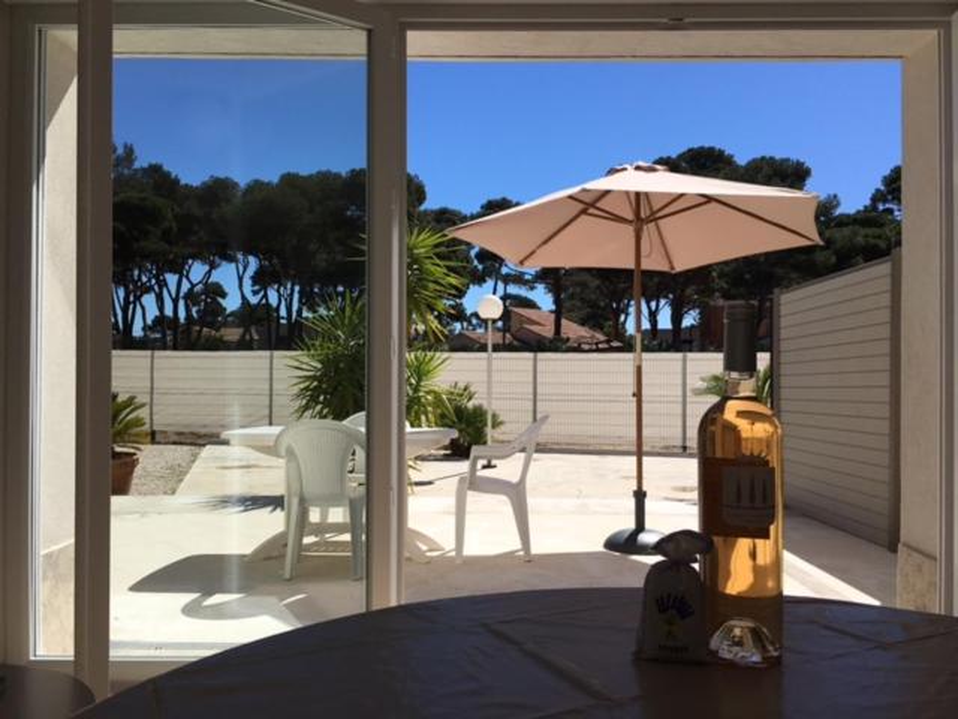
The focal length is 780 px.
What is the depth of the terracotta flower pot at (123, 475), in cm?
222.9
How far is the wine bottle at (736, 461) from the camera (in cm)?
70.5
